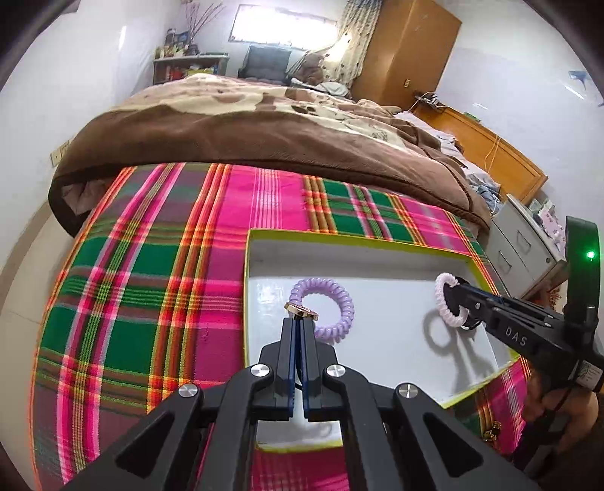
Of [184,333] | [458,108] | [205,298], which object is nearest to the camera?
[184,333]

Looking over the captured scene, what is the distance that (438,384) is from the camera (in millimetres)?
155

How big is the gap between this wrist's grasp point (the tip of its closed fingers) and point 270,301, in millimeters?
50

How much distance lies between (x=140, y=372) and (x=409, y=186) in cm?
77.3

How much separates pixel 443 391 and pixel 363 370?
0.283 feet

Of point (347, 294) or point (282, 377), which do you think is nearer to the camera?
point (282, 377)

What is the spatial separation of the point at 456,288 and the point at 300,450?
195mm

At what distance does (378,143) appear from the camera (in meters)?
0.786

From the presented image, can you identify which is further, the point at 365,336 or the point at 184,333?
the point at 365,336

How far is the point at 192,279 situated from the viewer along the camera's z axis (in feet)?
0.557

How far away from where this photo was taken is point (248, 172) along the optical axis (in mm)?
286

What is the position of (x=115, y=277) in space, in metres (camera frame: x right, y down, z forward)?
(-0.151, 0.011, 0.147)

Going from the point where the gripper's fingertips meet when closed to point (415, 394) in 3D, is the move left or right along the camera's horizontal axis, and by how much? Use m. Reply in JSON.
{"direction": "right", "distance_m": 0.039}

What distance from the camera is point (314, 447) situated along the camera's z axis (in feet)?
0.286

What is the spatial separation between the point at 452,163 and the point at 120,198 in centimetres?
139.0

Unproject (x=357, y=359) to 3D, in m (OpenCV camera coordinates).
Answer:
(0.043, 0.071, 0.158)

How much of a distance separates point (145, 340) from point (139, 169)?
0.245 meters

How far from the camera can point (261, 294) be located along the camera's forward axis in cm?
17.8

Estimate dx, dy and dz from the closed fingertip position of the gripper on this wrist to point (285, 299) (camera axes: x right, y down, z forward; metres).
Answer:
(-0.011, -0.007, 0.049)

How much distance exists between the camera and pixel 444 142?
3.982 ft

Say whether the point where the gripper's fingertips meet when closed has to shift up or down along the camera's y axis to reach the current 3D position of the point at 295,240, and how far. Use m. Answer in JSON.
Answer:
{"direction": "up", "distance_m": 0.054}

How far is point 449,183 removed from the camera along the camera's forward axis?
74.8cm

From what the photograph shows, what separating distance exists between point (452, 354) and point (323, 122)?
84.5 centimetres

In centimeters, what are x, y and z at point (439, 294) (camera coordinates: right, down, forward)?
(12.8, 2.8, 18.3)

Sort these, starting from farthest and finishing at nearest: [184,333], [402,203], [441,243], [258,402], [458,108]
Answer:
[458,108], [402,203], [441,243], [184,333], [258,402]

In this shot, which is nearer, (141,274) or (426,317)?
(141,274)

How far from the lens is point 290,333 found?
0.104m
